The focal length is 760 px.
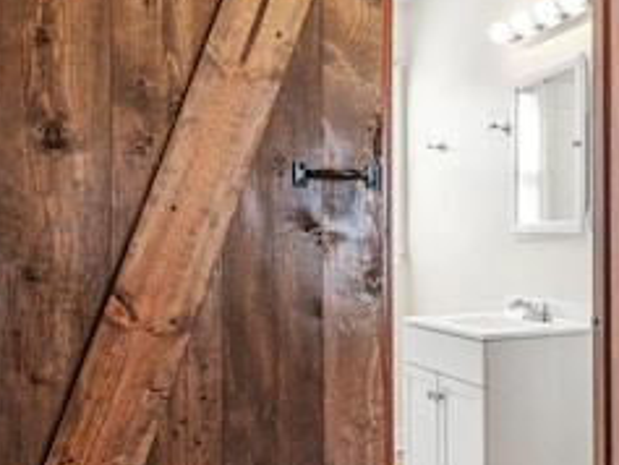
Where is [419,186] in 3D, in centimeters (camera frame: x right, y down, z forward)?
(65, -26, 432)

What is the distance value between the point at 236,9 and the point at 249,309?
21.4 inches

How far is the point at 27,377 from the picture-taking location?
4.37 feet

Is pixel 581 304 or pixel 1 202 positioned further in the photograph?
pixel 581 304

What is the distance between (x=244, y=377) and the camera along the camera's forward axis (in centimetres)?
143

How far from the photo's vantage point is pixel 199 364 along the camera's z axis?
4.60ft

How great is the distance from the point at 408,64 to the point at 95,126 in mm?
3371

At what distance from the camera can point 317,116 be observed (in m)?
1.47

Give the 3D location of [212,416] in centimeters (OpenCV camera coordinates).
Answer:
(-16, 33, 141)

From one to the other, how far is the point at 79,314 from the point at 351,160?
55cm

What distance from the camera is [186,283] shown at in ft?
4.55

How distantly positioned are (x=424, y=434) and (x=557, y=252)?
0.89 m

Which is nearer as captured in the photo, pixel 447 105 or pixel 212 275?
pixel 212 275

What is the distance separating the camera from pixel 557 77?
2.96 m

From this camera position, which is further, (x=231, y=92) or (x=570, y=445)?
(x=570, y=445)

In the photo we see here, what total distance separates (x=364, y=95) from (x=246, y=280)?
1.40ft

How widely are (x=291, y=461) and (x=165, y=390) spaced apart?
274 millimetres

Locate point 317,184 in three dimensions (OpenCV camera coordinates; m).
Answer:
(0.02, -0.09, 1.47)

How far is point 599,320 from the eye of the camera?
6.15 feet

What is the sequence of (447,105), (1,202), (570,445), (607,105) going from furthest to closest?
(447,105) → (570,445) → (607,105) → (1,202)

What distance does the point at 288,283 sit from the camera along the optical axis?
4.77 feet

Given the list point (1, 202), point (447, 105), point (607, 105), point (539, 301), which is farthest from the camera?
point (447, 105)

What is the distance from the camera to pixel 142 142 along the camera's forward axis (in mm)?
1387
